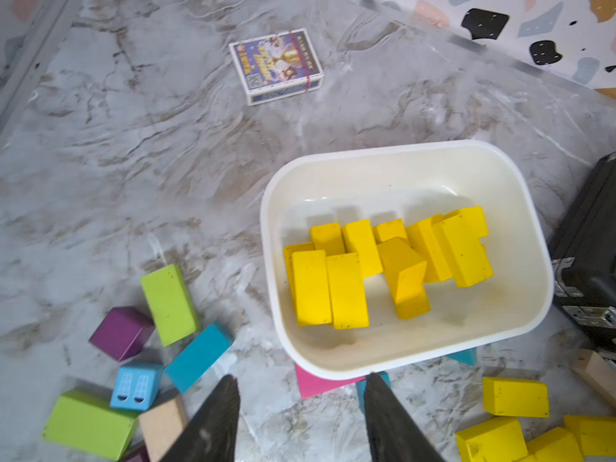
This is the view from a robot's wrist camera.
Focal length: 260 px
Q1. From the camera's viewpoint, is the spot at pixel x=607, y=178 closer in than the spot at pixel x=17, y=305?
A1. No.

Q2. What depth would a depth sensor at the camera report for the spot at pixel x=503, y=384 in centimetres? Leave out the unit.
A2. 25.1

Q3. Estimate the distance from the camera to the spot at pixel x=247, y=308. Report lengths in centimetres. Leave out the unit.
A3. 23.8

Q4. how far is the spot at pixel x=594, y=206 from the spot at pixel x=557, y=45 in real life
Report lengths in centimetres. Leave out the unit.
A4. 22.4

Q5. how far between the spot at pixel x=17, y=305 and the spot at pixel x=503, y=384
Report lengths in centimetres. Leave out the unit.
A5. 44.2

Q6. Distance of the spot at pixel x=594, y=206 from the lens in centimetres? Leave out the unit.
A6. 29.0

Q7. What distance separates the spot at pixel x=557, y=45 from the camera in centimetres? Leave out the unit.
A7. 36.6

